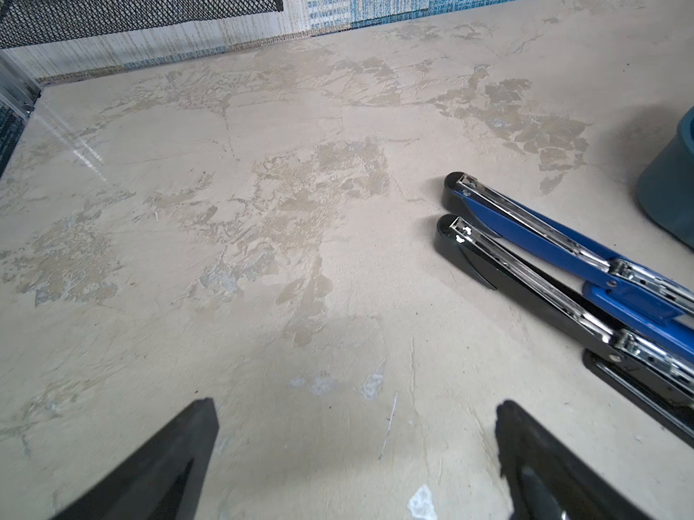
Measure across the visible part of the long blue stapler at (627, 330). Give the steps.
Physical size ≈ 8.2 cm
Opposite edges: (595, 373), (667, 278)
Size in pixels = √((667 − 595)² + (373 − 278)²) = 119 px
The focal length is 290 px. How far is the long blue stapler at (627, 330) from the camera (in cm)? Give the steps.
Distance from the camera = focal length × physical size ÷ size in pixels = 290 × 8.2 ÷ 119 = 20.0 cm
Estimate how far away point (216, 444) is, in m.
0.199
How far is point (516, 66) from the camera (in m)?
0.381
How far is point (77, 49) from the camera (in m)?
0.417
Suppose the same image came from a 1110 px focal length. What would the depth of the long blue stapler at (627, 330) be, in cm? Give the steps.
Distance from the camera = focal length × physical size ÷ size in pixels = 1110 × 8.2 ÷ 119 = 76.5 cm
